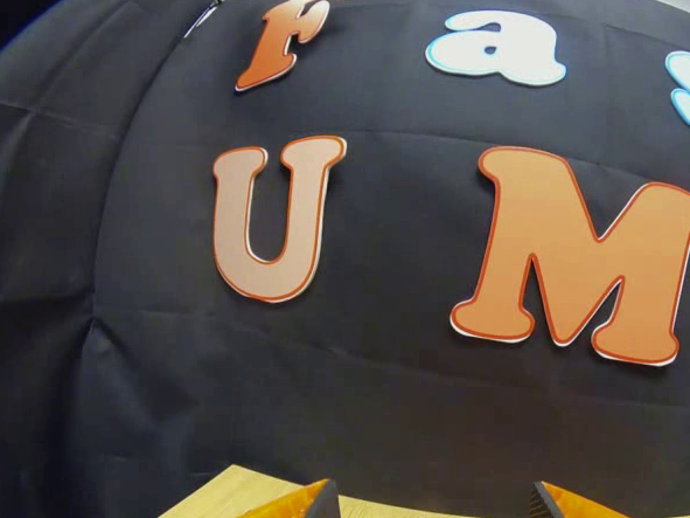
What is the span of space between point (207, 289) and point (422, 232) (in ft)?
1.32

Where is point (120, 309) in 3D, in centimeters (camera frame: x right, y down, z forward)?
(-48.9, 8.8, 69.5)

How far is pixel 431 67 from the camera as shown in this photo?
0.55 m

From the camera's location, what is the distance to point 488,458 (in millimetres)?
484

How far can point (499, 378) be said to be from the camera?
1.607 ft

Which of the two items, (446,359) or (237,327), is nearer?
(446,359)

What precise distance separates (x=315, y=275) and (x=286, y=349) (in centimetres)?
14.7

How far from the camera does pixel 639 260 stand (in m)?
0.41

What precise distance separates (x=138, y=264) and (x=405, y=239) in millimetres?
544

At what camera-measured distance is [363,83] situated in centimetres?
58.2

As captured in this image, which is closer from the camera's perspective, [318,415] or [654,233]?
[654,233]

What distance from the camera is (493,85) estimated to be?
517 millimetres

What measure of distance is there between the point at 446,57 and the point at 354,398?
66.3 cm

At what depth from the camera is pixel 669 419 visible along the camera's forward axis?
1.238ft

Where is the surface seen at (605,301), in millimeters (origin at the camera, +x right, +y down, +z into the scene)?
(361, 54, 428)

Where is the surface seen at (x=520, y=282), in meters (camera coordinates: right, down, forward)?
(0.242, 0.031, 0.477)

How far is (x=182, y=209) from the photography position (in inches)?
27.01

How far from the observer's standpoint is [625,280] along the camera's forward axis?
1.366 ft

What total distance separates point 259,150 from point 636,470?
929 mm

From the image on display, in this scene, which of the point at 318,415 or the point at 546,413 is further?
the point at 318,415

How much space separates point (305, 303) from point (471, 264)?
26.7cm
